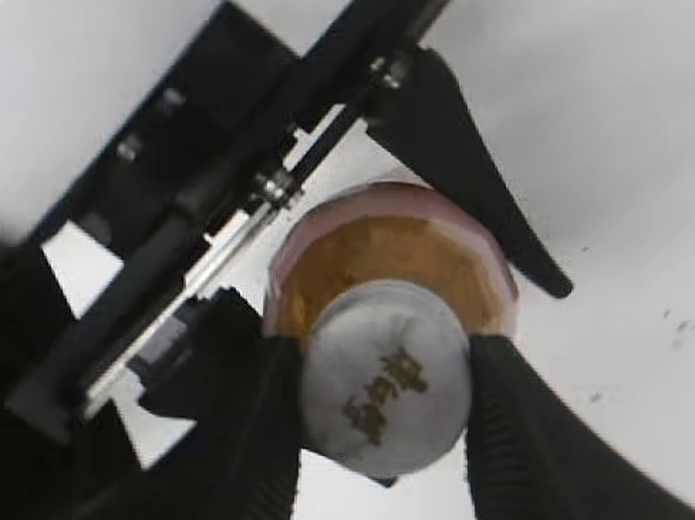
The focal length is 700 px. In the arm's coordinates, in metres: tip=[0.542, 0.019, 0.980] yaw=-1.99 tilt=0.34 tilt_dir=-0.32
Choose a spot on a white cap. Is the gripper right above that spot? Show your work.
White cap: at (384, 377)
Where the gripper would land: (387, 389)
Offset right in the image ≈ -0.001 m
Offset up in the image ≈ 0.007 m
Image right, in the arm's axes = (cos(yaw), sin(yaw)) = (cos(-1.99), sin(-1.99)) = (-0.407, -0.913)
Image up, in the arm's axes = (-sin(yaw), cos(yaw)) = (0.913, -0.407)
Move = offset right · image right + offset up · image up = -0.001 · (-0.407, -0.913) + 0.007 · (0.913, -0.407) = (0.007, -0.002) m
Target = tip + move = (0.542, 0.019) + (0.007, -0.002) = (0.549, 0.017) m
Distance to move = √(0.007² + (-0.002)²) = 0.007 m
Lined up (within 0.02 m)? 0.007 < 0.02, so yes
